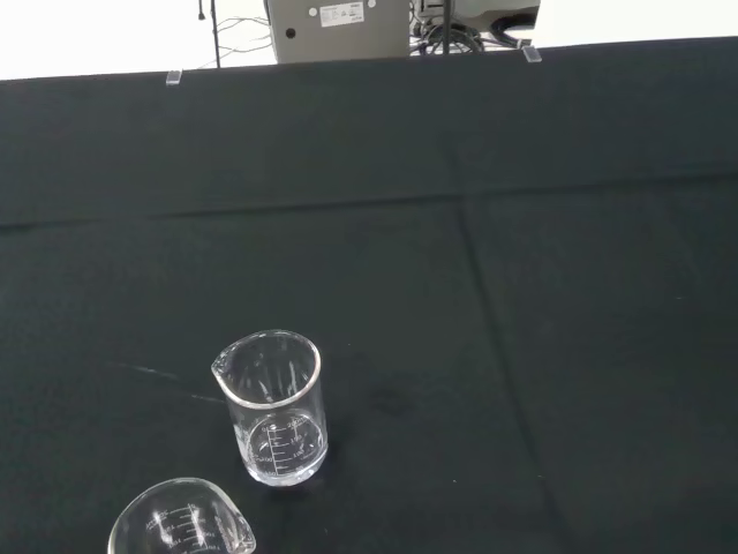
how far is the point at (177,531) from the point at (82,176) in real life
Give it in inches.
20.1
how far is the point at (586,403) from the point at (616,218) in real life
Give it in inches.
9.6
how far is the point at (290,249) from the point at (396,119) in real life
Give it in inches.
10.6
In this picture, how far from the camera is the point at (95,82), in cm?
96.9
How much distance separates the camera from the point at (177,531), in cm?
42.5
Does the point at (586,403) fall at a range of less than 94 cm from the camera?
yes
